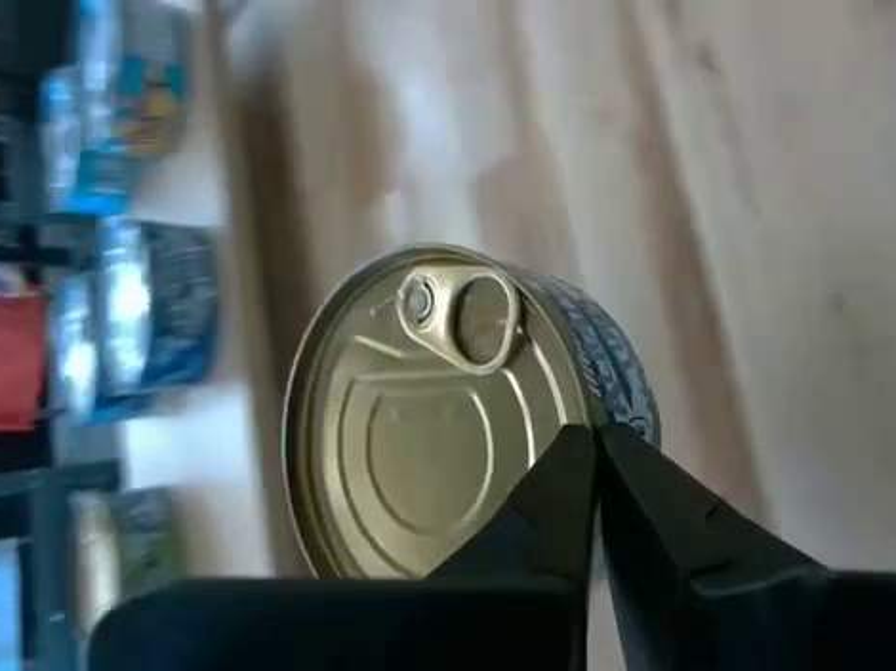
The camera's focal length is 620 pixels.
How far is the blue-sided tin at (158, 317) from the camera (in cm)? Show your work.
Actual size ≈ 7.7 cm
Endpoints: (158, 223), (158, 389)
Apparent size = 389 - 223 = 166 px
Distance from the camera = focal length * actual size / apparent size = 620 * 7.7 / 166 = 28.8 cm
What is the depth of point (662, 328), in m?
0.182
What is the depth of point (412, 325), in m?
0.128
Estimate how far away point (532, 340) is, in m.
0.114
